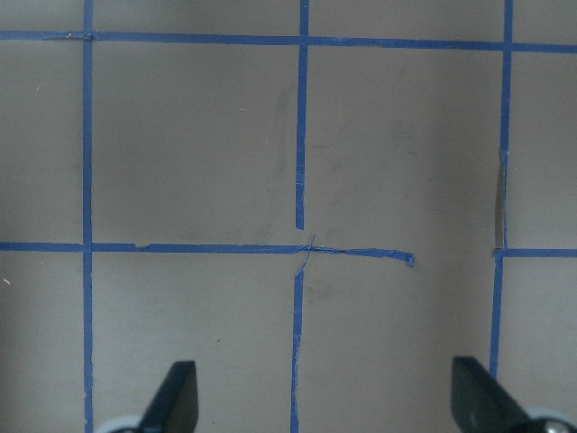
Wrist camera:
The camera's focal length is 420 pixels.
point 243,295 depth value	48.8 cm
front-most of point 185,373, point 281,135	point 185,373
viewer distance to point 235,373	49.3 cm
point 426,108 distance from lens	48.1 cm
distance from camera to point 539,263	49.6 cm
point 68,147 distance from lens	47.2 cm
